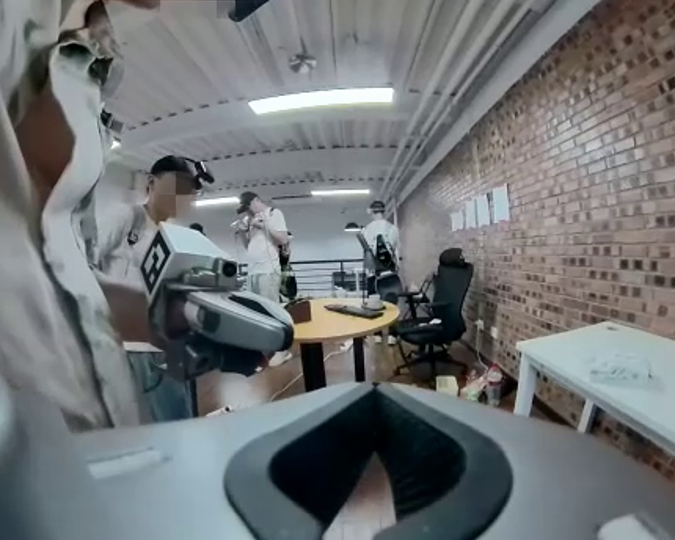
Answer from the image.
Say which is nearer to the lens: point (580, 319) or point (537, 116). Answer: point (580, 319)
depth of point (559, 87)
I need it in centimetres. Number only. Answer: 78.2
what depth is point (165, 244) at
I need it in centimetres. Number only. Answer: 20.9
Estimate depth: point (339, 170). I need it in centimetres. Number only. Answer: 417.9
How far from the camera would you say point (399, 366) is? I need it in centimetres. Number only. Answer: 196.5
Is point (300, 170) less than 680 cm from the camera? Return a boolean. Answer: True
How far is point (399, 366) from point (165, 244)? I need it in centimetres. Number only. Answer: 208.8
